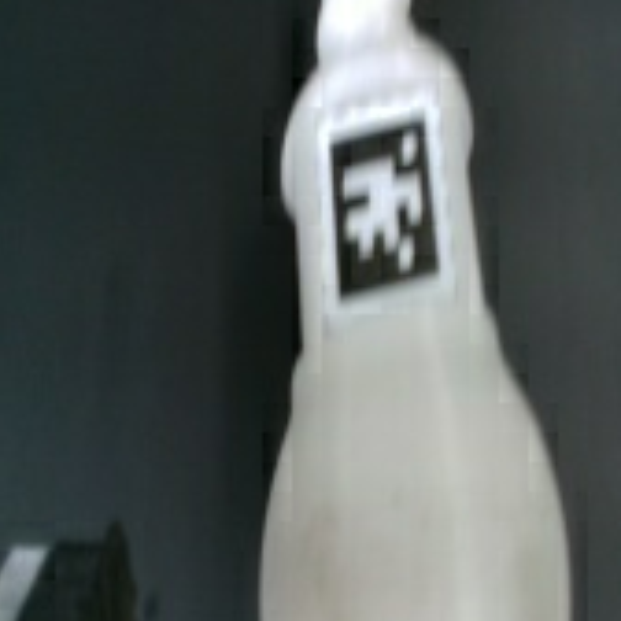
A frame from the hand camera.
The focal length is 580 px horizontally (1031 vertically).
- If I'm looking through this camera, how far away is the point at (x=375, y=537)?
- I'd say 92 mm.
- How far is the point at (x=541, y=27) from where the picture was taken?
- Roughly 165 mm.
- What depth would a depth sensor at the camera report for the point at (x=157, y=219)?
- I'd say 157 mm.
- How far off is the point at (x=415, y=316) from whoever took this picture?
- Maybe 104 mm.
